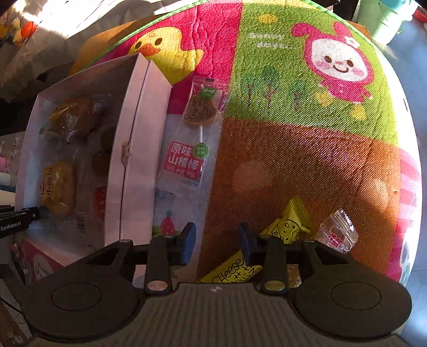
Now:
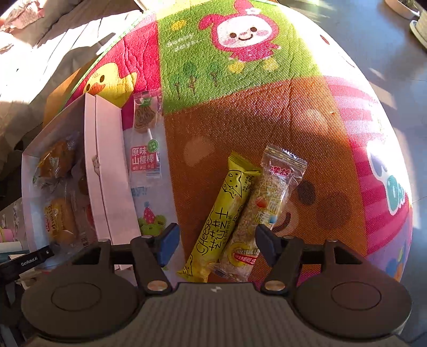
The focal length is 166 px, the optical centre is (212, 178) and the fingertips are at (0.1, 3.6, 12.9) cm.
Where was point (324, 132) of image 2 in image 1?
[382, 209]
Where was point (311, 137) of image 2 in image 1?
[370, 210]
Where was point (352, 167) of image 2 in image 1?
[389, 251]
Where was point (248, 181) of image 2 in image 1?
[297, 236]
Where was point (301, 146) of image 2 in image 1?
[359, 216]
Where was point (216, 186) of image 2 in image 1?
[257, 225]
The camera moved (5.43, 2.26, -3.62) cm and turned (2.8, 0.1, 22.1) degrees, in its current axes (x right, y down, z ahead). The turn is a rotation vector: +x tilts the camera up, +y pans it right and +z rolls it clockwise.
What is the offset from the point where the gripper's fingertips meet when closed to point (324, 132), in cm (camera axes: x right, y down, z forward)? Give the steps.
Match in image 1: (382, 209)
Lens distortion: too large to triangulate
Estimated depth ≈ 14.8 cm
Right of the camera ≈ 12.5 cm
Down from the camera ≈ -5.1 cm
From the fingertips = (right, down, depth) − fingertips = (12.5, -5.1, 14.8) − (0.1, 3.6, 12.9) = (12.4, -8.7, 1.9) cm
If I closed now, would that point be between the fingertips? no
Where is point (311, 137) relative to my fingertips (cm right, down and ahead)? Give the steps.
Match in image 1: (370, 210)
Lens distortion: too large to triangulate
Estimated depth ≈ 15.2 cm
Right of the camera ≈ 10.6 cm
Down from the camera ≈ -4.4 cm
From the fingertips = (right, down, depth) − fingertips = (10.6, -4.4, 15.2) − (0.1, 3.6, 12.9) = (10.5, -8.0, 2.3) cm
If I closed now, would that point be between the fingertips? no
